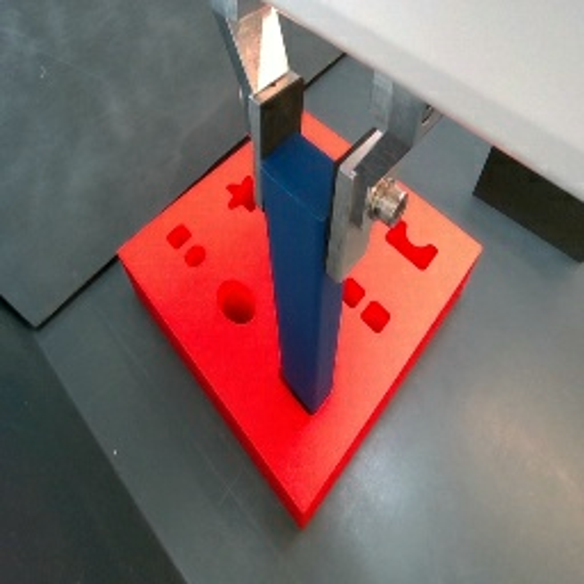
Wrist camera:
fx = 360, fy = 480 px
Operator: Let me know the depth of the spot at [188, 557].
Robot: About 254 mm from the camera.
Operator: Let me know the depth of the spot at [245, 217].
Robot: About 330 mm from the camera.
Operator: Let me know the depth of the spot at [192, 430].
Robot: About 295 mm from the camera.
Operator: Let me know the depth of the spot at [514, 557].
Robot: About 250 mm from the camera.
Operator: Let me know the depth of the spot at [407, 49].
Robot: About 67 mm from the camera.
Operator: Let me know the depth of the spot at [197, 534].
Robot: About 260 mm from the camera.
